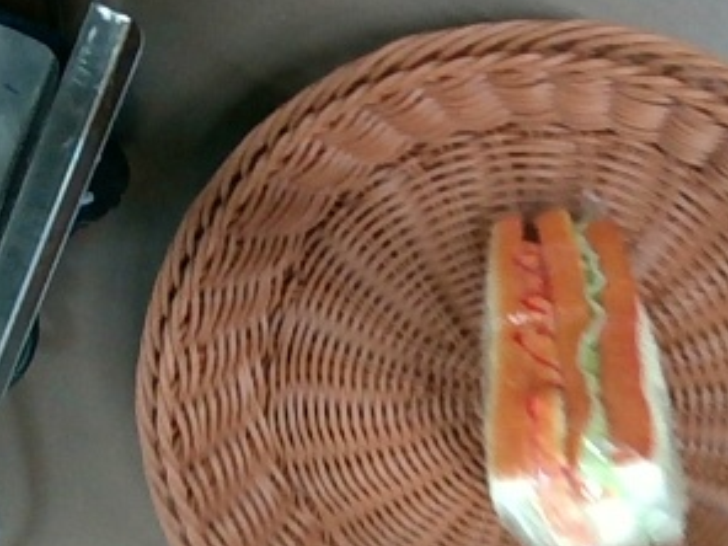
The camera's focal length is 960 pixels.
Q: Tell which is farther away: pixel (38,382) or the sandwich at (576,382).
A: Pixel (38,382)
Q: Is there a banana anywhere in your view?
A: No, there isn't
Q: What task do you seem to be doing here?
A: I seem to be picking up or placing a wrapped sandwich in a wicker basket.
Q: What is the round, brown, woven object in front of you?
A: A wicker basket
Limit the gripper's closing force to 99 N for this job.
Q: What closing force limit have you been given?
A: 99 N
